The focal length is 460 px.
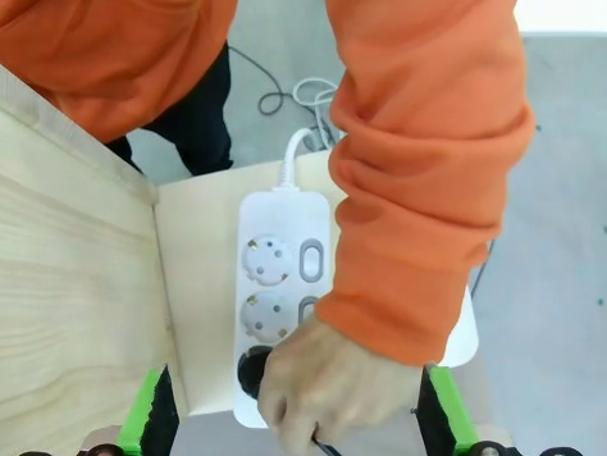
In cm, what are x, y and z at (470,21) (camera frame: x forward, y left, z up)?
(18.6, -7.5, 9.4)

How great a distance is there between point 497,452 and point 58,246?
20.6 centimetres

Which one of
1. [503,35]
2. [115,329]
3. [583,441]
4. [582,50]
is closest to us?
[503,35]

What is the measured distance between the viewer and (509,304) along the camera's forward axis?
1329mm

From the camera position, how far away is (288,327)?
32.9cm

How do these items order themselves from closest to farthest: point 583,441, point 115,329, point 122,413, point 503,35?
point 503,35
point 122,413
point 115,329
point 583,441

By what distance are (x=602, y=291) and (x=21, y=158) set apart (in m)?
1.625

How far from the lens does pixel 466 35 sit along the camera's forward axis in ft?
0.618

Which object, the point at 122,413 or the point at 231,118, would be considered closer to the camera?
the point at 122,413

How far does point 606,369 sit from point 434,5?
1562mm

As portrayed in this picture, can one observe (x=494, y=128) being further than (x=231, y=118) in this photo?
No

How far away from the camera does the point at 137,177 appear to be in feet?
1.120

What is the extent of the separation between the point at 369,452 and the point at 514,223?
1.167m

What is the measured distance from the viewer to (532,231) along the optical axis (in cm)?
136.5

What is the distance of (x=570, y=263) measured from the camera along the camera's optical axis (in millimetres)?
1343

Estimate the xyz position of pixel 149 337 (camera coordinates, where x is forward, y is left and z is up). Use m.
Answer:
(0.307, 0.108, -0.076)

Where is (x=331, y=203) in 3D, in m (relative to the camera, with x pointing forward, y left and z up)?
(0.382, -0.023, 0.021)

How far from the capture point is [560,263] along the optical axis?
1.344m

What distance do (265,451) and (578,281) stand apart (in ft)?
4.337

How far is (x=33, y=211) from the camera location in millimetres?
187

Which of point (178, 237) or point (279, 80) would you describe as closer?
point (178, 237)

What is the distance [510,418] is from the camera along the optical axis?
126.6cm

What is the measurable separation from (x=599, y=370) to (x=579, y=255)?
39.6 centimetres
